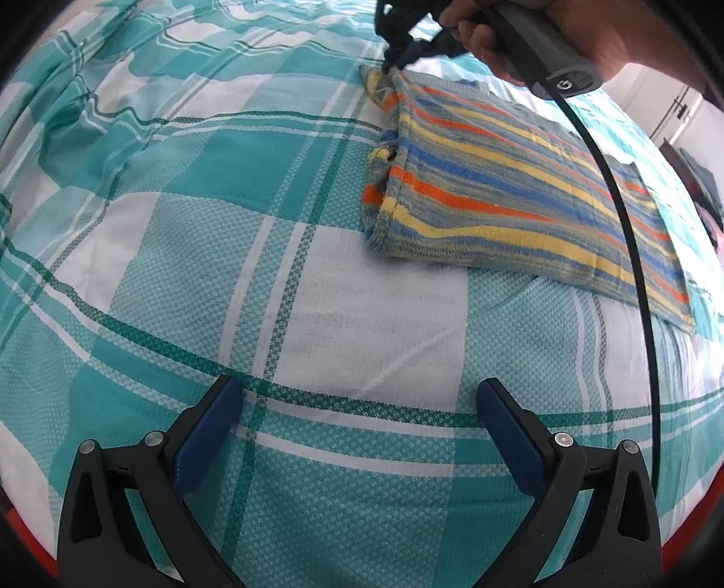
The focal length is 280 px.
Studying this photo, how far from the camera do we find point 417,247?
4.56 inches

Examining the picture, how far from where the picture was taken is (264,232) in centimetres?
11.7

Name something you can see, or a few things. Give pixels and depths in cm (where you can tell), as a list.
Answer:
- small striped garment (507,190): 14.1 cm
- black cable (634,253)

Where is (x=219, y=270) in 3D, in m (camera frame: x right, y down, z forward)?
(-0.058, -0.013, 0.107)

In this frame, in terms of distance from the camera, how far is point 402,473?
81 mm

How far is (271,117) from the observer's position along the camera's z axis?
0.155 metres

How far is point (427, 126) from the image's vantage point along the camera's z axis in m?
0.153

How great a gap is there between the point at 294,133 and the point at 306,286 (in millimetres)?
109

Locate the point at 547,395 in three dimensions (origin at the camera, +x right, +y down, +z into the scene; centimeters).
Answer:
(8.3, 4.2, 9.7)

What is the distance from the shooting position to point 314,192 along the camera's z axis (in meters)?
0.130

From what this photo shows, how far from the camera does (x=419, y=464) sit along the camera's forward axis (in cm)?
8.3

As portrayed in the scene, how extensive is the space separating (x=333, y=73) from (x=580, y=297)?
26.4 centimetres

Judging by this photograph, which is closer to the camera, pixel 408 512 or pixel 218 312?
pixel 408 512

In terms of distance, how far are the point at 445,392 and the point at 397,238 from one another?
0.064 m

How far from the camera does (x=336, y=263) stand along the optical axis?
4.51 inches

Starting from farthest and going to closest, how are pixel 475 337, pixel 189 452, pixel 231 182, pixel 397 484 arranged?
pixel 231 182
pixel 475 337
pixel 397 484
pixel 189 452

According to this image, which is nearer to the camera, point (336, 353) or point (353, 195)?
point (336, 353)

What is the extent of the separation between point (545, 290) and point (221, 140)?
0.210 meters
